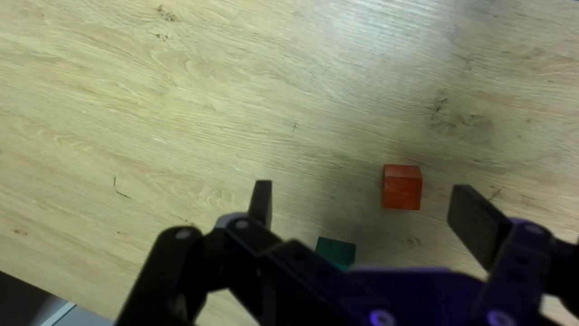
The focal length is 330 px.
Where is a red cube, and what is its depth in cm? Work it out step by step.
Position in the image: (402, 188)
Endpoints: (401, 209), (403, 164)
Span in the image = sqrt((403 - 401)^2 + (209 - 164)^2) = 45 px
Real span ≈ 5.2 cm
Depth = focal length * real span / span in the image = 330 * 5.2 / 45 = 38.1 cm
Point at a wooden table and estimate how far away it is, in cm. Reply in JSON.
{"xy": [136, 113], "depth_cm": 44.7}
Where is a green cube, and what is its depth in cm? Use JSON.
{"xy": [337, 251], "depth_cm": 41.4}
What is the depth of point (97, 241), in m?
0.54
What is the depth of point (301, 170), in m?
0.42
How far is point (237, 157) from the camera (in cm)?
43.1
